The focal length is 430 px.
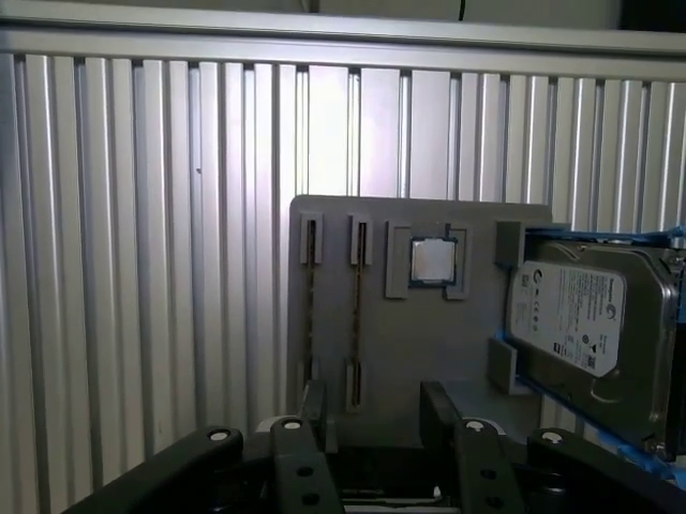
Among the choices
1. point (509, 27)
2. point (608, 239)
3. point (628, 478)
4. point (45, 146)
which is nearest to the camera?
point (628, 478)

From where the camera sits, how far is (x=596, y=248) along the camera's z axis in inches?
9.33

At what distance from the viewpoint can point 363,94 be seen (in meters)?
0.320

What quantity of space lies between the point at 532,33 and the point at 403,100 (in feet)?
0.371

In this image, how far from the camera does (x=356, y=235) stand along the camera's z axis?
0.306 metres

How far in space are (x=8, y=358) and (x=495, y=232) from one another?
0.383m

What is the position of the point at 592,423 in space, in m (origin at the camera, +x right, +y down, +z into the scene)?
(0.140, 0.091, 0.237)

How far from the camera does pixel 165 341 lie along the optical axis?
324 mm

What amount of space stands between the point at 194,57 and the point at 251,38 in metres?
0.044

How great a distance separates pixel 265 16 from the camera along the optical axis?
307mm

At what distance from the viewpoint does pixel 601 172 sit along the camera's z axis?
342 mm

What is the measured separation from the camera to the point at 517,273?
0.316 meters

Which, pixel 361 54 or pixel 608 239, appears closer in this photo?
pixel 608 239

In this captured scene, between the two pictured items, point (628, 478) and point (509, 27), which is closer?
point (628, 478)

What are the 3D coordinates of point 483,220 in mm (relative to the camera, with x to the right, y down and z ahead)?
(109, -33, 328)

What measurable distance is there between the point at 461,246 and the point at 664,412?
16.1 cm

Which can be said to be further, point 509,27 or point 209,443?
point 509,27

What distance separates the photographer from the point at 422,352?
0.333 metres

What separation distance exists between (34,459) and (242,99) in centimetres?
31.9

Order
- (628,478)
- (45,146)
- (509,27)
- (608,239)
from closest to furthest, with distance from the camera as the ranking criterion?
(628,478), (608,239), (45,146), (509,27)

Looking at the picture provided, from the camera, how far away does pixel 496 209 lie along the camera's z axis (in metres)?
0.329

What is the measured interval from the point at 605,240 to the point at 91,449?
389 mm

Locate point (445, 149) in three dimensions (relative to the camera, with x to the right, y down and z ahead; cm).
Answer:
(7.9, -8.8, 32.9)
